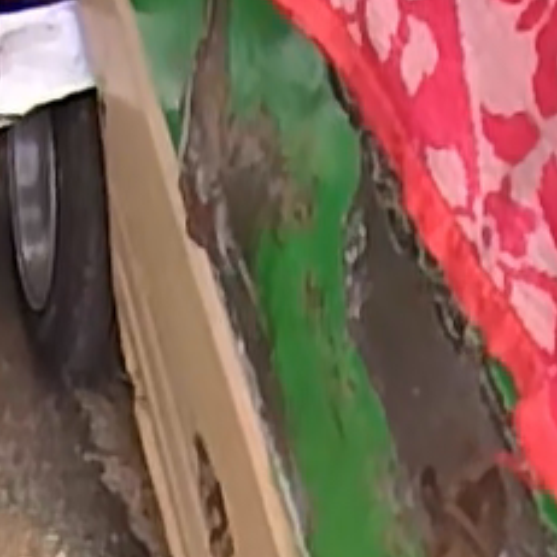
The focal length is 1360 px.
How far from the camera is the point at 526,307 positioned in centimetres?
63.8

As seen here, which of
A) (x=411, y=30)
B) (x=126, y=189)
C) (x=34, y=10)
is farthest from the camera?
(x=34, y=10)

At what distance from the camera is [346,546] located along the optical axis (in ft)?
2.75

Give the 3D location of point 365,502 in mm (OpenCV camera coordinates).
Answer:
(51, 133, 818)

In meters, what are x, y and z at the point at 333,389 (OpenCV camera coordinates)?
(0.034, 0.069, 0.859)

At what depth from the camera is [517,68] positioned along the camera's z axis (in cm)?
68.6

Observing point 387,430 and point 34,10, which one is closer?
point 387,430

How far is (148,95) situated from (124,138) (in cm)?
5.1

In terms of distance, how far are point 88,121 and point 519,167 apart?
890mm

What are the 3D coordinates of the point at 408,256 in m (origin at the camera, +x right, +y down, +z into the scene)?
(0.069, -0.012, 0.740)

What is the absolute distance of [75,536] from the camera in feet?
5.28

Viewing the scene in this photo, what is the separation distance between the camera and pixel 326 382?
870 mm

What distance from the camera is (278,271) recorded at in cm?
94.0

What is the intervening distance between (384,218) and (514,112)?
11.3cm

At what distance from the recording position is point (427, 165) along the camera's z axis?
71.4 centimetres

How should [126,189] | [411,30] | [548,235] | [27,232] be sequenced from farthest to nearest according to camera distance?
[27,232]
[126,189]
[411,30]
[548,235]

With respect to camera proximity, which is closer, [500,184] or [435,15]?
[500,184]

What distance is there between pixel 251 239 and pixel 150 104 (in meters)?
0.38

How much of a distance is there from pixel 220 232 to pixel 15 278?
825 millimetres

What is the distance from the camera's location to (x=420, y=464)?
745 mm

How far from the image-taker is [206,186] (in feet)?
3.48

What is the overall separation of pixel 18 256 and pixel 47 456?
275 mm

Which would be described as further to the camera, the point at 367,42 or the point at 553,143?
the point at 367,42
